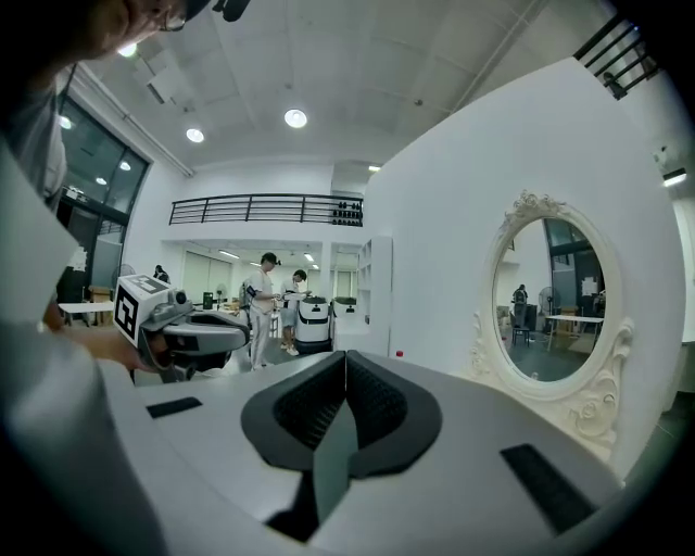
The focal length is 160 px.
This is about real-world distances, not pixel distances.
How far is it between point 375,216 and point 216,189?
5025 millimetres

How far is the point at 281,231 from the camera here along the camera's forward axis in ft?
12.83

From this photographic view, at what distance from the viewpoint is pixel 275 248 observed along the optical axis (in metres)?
4.62

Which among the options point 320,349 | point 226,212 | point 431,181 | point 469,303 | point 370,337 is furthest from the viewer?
point 226,212

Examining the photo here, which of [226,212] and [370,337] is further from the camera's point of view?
[226,212]

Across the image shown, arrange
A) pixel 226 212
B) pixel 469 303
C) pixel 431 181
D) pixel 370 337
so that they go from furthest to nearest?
pixel 226 212 → pixel 370 337 → pixel 431 181 → pixel 469 303

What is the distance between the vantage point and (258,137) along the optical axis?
3.66 meters

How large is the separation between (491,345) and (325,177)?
517.2 centimetres

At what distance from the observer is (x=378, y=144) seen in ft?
13.80

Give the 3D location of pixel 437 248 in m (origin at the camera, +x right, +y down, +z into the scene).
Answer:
(0.586, -0.171, 1.017)

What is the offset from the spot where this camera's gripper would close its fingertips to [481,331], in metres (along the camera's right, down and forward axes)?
(0.591, 0.203, 0.484)

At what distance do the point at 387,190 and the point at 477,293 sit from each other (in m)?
1.99

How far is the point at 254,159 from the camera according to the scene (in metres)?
4.08

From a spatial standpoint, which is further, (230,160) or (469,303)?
(230,160)

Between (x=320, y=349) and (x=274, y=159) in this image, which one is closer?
(x=320, y=349)

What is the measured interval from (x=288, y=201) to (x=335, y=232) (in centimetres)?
163.0

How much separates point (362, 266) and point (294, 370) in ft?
7.83

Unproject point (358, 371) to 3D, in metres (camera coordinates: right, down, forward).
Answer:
(0.006, 0.057, 0.087)

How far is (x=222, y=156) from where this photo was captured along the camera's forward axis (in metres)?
3.78

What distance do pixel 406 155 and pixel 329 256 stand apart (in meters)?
2.74

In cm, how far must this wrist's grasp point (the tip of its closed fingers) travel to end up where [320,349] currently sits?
321.3

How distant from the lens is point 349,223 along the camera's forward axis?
4259 mm

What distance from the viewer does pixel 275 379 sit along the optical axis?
0.07 meters

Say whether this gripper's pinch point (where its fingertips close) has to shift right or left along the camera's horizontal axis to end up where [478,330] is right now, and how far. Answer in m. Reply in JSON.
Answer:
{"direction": "right", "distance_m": 0.593}

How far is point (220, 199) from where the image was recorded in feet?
12.83

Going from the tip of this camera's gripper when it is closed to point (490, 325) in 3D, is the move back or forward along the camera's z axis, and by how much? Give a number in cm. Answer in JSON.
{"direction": "forward", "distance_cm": 45.4}

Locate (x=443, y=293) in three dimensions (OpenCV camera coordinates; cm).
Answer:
(58.0, 12.2, 92.9)
